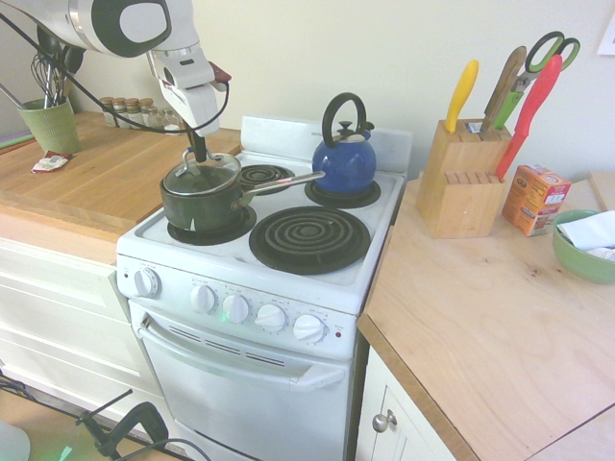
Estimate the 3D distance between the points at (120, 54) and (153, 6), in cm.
7.6
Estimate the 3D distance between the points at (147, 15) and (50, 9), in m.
0.130
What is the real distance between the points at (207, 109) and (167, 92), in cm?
14.9
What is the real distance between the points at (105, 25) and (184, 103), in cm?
16.4
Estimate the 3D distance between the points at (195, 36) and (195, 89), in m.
0.087
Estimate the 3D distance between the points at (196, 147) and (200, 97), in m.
0.146
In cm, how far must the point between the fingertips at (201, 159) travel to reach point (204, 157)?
1.4
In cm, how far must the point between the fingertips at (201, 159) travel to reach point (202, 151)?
2.7
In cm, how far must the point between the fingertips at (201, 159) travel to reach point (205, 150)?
2.8
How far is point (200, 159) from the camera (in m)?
0.730
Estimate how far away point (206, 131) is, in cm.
60.2
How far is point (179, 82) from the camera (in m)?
0.551
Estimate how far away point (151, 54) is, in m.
0.572
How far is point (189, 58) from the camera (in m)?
0.575
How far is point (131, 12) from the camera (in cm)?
47.2
